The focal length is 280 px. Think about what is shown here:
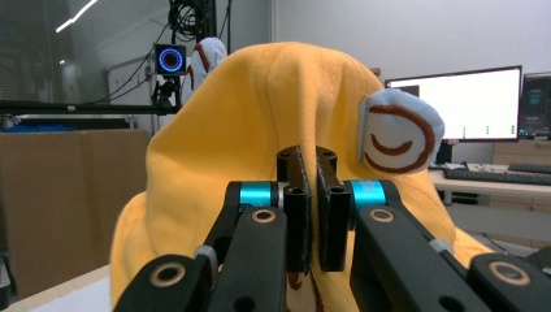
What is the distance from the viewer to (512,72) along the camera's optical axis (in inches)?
53.57

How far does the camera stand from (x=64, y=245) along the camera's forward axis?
1.61 meters

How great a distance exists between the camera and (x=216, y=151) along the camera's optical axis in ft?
0.55

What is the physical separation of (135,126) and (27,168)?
70.4 centimetres

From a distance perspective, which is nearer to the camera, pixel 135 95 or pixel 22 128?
pixel 22 128

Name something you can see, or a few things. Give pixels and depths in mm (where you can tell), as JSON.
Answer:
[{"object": "fabric", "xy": [307, 112], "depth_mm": 120}, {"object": "hat", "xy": [260, 109]}]

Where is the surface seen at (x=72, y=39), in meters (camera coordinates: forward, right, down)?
(2.193, -1.592, -0.907)

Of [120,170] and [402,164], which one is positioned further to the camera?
[120,170]

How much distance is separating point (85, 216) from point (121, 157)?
398 mm

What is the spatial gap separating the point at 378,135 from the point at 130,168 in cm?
196.2

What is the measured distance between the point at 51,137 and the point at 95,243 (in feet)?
2.23

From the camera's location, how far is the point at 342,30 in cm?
284.3

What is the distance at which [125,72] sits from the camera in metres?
2.25

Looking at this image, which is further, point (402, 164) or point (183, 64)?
point (183, 64)

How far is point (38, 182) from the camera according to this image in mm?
1507

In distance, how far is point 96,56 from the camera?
7.560 feet

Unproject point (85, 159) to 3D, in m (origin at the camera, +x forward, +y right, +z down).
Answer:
(1.647, -1.117, 0.022)

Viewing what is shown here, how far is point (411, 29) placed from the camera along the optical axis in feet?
8.18
